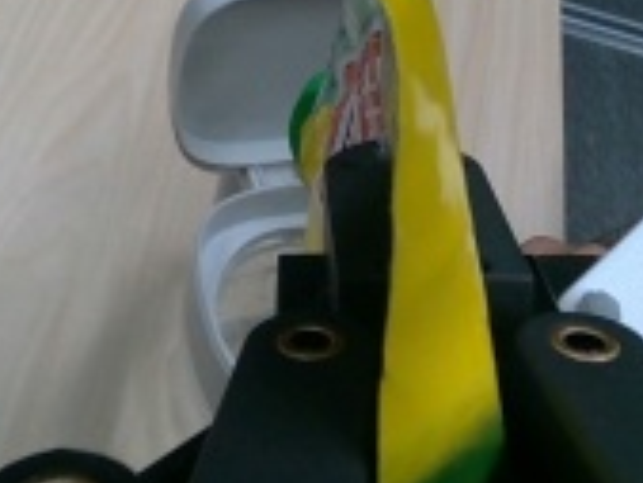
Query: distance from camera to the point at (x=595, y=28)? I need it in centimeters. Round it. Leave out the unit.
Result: 150
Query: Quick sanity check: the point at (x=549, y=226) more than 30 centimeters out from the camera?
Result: yep
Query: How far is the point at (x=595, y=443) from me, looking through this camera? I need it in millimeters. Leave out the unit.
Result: 62
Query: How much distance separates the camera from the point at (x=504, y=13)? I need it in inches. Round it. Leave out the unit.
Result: 20
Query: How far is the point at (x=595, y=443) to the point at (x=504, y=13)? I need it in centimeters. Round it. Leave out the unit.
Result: 48
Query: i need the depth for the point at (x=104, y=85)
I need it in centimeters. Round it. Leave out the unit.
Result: 41
